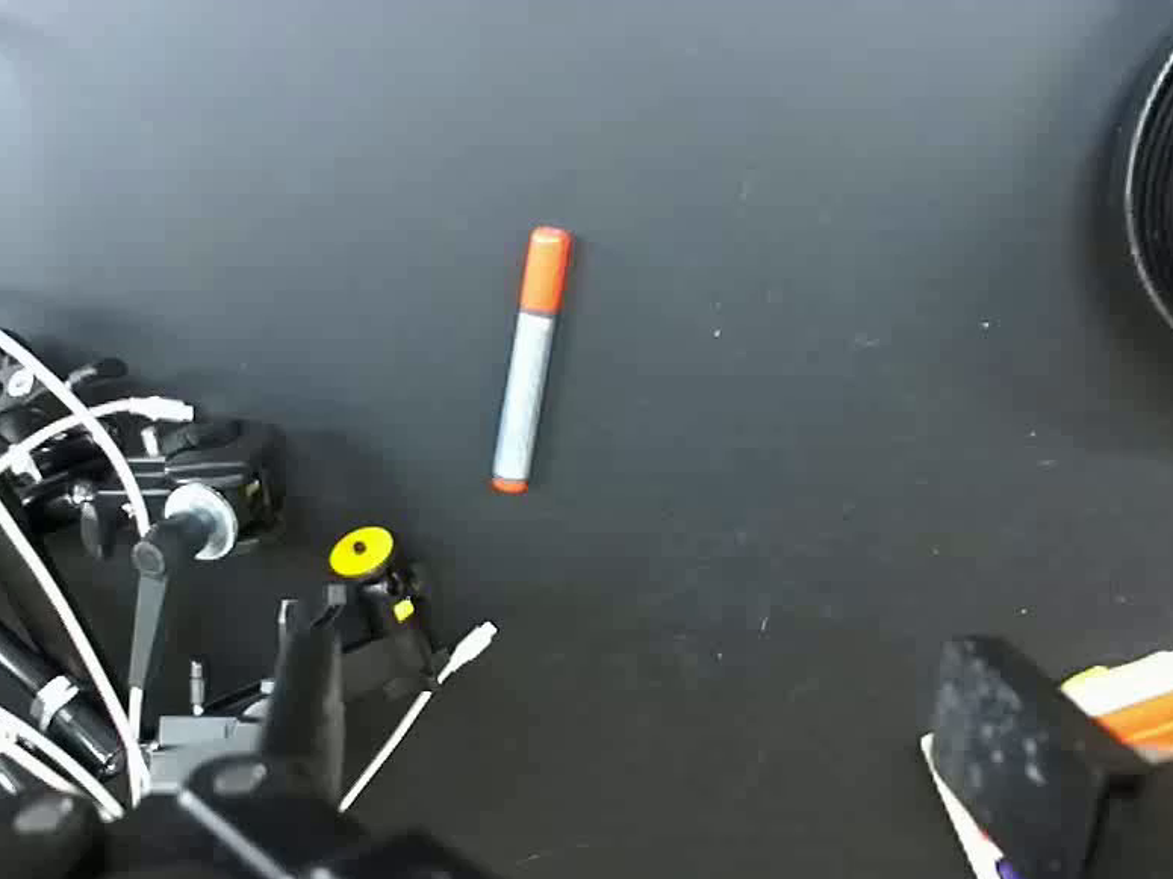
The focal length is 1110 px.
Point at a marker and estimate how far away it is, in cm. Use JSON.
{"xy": [532, 362], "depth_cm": 54.6}
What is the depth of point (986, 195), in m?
0.497
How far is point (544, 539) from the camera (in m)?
0.592
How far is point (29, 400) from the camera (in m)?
0.549
